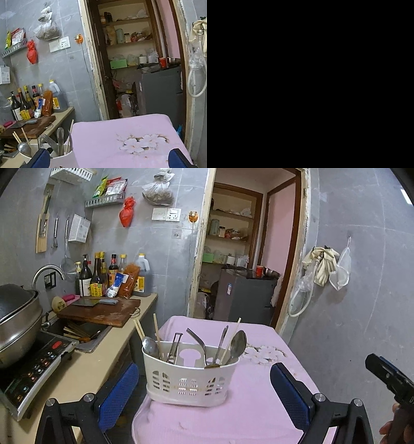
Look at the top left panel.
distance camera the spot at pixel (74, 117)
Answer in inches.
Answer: roughly 44.1 in
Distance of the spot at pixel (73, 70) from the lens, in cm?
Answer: roughly 105.3 cm
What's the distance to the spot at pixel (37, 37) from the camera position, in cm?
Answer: roughly 94.7 cm
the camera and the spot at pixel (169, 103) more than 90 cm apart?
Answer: yes
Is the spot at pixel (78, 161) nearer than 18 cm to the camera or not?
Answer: no
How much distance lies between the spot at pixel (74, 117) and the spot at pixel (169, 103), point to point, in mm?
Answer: roughly 963 mm
